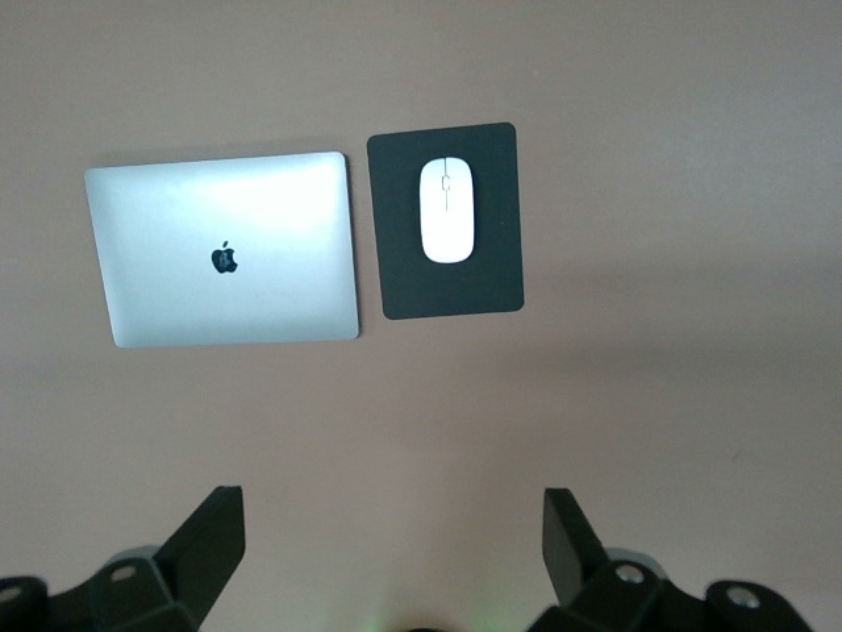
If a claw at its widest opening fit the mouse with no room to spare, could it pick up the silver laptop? no
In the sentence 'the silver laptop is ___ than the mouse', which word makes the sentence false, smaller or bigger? smaller
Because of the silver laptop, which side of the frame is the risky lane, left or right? left
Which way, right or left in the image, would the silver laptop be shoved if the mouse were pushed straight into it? left
